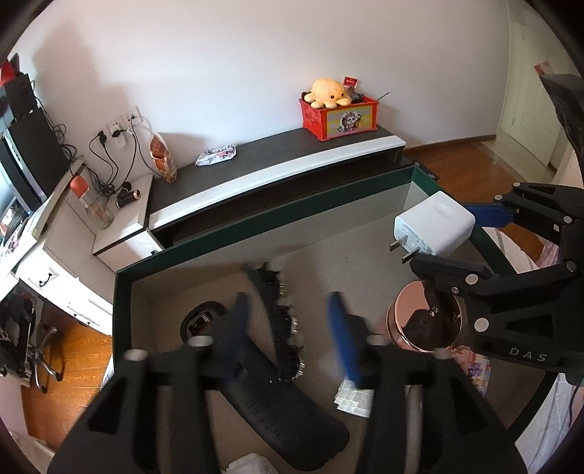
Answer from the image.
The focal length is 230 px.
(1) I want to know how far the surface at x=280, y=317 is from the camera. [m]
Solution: 0.152 metres.
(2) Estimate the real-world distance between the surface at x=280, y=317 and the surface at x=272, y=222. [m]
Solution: 0.069 metres.
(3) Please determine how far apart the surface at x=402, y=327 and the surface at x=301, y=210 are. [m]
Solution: 0.109 metres.
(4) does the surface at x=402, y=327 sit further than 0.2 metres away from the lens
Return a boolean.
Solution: False
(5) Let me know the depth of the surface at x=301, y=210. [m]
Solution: 0.169 metres.
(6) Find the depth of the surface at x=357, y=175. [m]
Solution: 0.923 metres.
